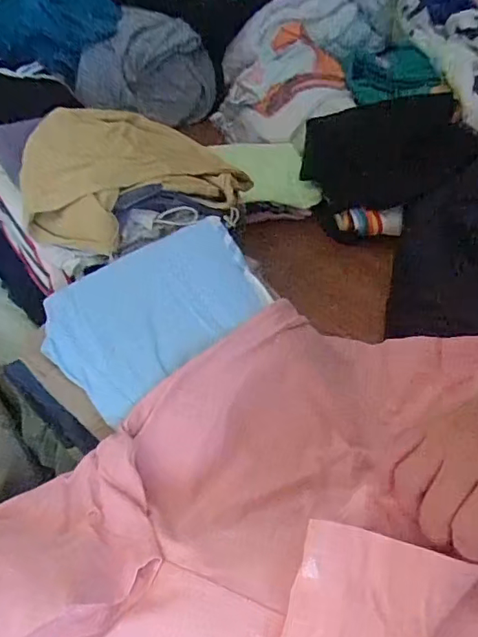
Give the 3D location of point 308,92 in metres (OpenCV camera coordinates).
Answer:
(0.141, -0.454, 1.062)

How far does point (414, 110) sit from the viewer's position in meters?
0.96

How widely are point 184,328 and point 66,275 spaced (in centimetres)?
16.8

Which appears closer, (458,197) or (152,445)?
(152,445)

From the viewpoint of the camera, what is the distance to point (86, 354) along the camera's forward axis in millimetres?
479

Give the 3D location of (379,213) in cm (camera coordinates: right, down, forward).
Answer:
(22.5, -16.8, 83.2)

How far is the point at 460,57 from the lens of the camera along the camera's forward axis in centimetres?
118.9

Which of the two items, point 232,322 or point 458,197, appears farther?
point 458,197

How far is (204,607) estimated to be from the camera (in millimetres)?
322

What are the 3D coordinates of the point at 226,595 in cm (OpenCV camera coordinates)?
(-0.8, 18.0, 32.1)

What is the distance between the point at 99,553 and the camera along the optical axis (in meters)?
0.36

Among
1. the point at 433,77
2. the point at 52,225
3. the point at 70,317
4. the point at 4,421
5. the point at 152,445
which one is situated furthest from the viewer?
the point at 433,77

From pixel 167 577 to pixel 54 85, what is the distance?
80.2 centimetres

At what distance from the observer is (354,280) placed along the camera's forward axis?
2.784ft

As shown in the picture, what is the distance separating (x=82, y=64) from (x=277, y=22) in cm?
44.8

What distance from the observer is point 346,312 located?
2.800 ft

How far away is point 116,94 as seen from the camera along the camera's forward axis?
112.6 cm

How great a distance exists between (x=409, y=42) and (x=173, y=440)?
4.110 ft

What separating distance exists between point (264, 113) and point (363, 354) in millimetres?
670

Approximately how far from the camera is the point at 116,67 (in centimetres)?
108.8

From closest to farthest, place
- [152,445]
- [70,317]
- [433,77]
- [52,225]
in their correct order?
[152,445]
[70,317]
[52,225]
[433,77]

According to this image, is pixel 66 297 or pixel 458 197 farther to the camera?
pixel 458 197

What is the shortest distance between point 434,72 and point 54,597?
1285 mm
